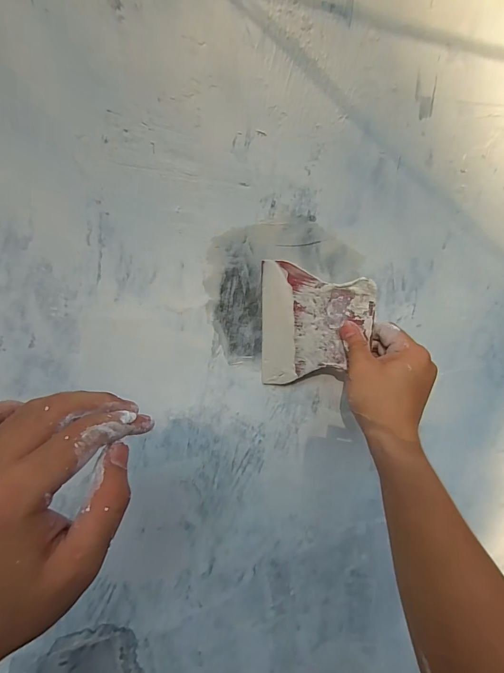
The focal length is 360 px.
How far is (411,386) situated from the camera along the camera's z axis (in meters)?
0.279

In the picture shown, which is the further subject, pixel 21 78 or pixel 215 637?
pixel 215 637

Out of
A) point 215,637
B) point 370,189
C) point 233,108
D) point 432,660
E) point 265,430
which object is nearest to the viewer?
point 432,660

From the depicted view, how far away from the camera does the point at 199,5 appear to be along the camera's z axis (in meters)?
0.272

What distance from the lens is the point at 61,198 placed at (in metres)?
0.277

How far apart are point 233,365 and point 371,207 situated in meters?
0.207

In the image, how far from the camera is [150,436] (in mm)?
348

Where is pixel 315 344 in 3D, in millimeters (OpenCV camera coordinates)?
(62, 8, 347)

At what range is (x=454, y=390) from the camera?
1.443 ft

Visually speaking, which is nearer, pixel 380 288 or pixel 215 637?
pixel 380 288

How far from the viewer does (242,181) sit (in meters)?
0.312

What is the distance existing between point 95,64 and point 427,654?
0.479 metres

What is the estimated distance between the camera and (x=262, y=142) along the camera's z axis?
1.014 ft

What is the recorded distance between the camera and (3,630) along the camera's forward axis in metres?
0.138

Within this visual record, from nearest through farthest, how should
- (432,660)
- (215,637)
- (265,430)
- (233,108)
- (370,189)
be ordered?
(432,660) < (233,108) < (370,189) < (265,430) < (215,637)

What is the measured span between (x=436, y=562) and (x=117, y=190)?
0.365 meters

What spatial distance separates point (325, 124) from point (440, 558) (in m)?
0.358

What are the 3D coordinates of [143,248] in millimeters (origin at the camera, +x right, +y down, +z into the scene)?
(-93, -75, 303)

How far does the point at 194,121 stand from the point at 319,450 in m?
0.352

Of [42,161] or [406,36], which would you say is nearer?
[42,161]

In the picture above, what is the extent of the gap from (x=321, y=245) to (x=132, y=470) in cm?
28.8

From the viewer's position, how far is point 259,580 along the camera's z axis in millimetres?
435

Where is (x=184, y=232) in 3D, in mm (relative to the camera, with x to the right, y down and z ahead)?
(-59, -90, 308)
